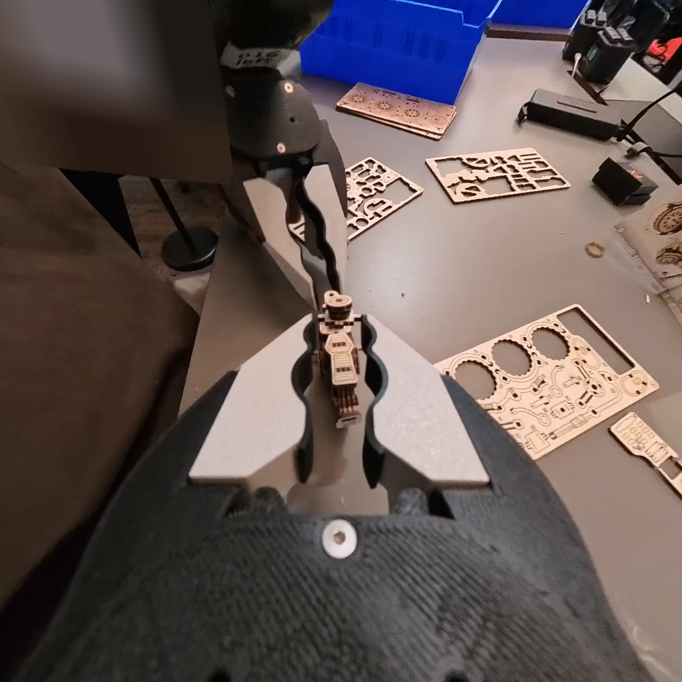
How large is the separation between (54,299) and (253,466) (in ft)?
0.745

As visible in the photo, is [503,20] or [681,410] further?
[503,20]

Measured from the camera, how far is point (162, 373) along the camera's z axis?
0.221m

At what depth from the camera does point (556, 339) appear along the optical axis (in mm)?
254

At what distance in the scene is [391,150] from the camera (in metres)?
0.389

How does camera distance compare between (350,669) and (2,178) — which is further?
(2,178)

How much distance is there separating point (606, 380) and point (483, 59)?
26.56 inches

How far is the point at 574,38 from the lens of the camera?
554mm

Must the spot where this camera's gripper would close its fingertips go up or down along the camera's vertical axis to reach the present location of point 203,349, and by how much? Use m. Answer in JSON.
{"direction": "down", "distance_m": 0.021}

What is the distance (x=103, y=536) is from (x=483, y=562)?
68 mm

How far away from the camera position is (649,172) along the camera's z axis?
0.392 meters

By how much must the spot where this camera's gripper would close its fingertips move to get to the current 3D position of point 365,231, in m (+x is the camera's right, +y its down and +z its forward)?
(0.027, -0.104, 0.157)

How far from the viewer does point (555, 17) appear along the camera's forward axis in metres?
0.643

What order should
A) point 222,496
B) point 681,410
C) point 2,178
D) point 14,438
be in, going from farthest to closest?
point 681,410 → point 2,178 → point 14,438 → point 222,496

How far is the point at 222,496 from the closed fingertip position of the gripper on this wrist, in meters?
0.107

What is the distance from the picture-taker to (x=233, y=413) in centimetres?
7.9

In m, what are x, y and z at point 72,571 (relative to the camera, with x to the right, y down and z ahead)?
(-0.152, 0.130, 0.162)

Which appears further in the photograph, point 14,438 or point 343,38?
point 343,38

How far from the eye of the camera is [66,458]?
16.3 cm

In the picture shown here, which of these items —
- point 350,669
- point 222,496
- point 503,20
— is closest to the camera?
point 350,669

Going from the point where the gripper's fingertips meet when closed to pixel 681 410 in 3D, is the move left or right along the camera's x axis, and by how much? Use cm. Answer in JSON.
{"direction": "right", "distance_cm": 26.9}

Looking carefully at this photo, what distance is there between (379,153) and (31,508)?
46.2 centimetres

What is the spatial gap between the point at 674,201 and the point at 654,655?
356 mm

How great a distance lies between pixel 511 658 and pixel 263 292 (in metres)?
0.259

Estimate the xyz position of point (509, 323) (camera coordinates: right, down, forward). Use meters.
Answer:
(0.153, -0.016, 0.260)

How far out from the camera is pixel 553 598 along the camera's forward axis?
1.71 inches

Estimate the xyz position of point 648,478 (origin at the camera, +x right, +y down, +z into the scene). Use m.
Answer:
(0.215, 0.097, 0.200)
